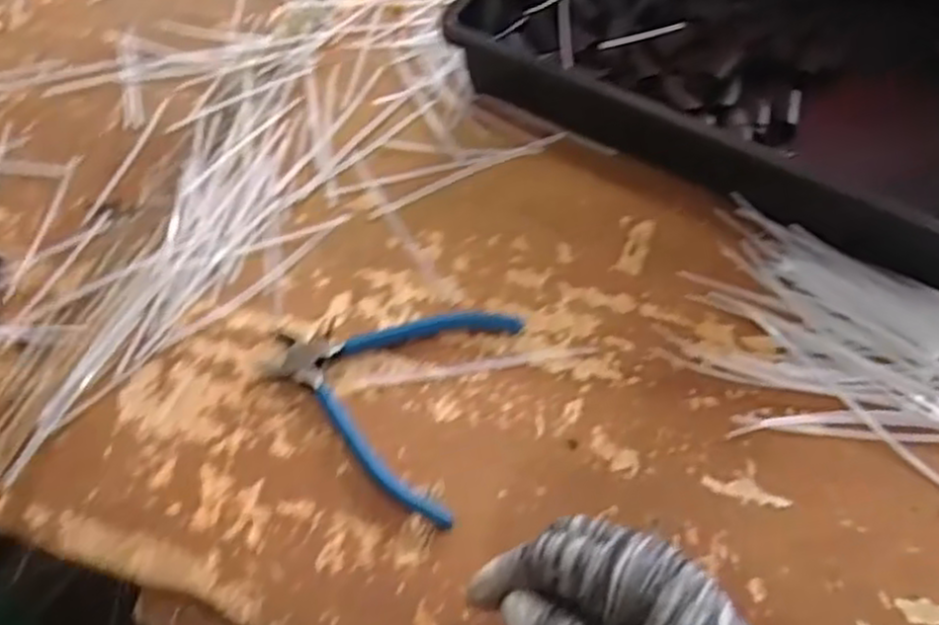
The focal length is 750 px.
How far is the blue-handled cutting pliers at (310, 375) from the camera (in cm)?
42.5
